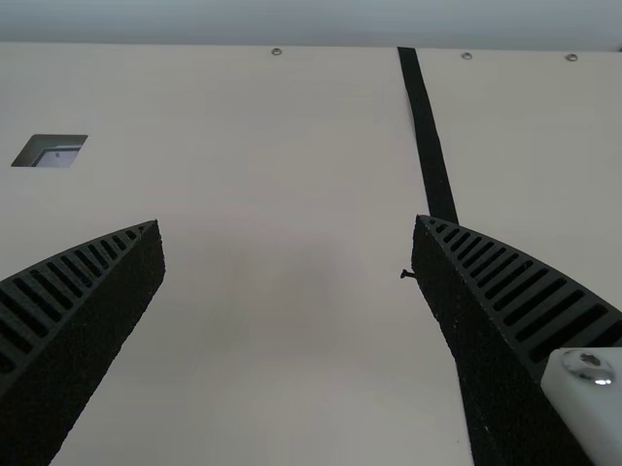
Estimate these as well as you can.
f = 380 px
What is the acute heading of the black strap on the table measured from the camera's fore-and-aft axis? 3 degrees.
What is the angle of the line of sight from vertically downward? 37 degrees.
